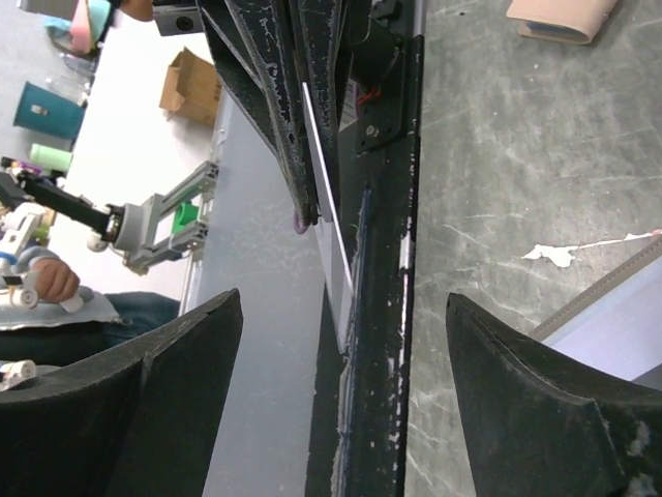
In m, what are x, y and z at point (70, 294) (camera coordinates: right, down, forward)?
(-0.552, 0.098, 0.984)

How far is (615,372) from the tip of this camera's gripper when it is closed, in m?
0.17

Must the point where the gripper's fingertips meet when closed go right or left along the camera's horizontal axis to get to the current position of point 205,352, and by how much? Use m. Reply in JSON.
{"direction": "left", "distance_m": 0.036}

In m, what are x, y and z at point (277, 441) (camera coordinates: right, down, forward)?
(-0.056, 0.205, 0.481)

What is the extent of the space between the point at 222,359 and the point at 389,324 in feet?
0.90

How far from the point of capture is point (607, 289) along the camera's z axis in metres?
0.25

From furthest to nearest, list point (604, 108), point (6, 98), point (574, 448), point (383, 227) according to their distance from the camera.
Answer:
1. point (6, 98)
2. point (383, 227)
3. point (604, 108)
4. point (574, 448)

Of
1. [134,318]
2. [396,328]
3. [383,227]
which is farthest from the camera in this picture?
[134,318]

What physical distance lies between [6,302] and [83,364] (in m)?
1.03

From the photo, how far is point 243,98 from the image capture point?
0.523 ft

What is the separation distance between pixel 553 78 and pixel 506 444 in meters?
0.31

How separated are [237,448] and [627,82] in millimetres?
534

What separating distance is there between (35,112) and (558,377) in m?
2.90

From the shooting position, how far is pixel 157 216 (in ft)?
3.36

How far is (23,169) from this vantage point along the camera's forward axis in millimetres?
2423

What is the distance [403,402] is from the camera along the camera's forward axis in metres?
0.36

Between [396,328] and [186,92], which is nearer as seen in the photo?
[396,328]

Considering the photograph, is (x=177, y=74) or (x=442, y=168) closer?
(x=442, y=168)

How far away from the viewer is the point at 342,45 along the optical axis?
0.560 ft

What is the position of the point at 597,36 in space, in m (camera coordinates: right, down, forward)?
(0.184, -0.147, 0.297)

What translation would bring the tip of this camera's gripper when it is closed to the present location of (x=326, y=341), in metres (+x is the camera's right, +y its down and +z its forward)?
(-0.008, 0.075, 0.303)

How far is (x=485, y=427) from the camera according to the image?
0.332ft

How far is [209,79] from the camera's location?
2.69 metres

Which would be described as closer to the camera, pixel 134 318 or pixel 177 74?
pixel 134 318

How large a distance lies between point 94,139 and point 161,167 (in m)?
0.36

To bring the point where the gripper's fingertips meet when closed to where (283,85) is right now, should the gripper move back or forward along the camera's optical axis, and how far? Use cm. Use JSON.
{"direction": "back", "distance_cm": 3.0}

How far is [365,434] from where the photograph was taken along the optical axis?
1.250 ft
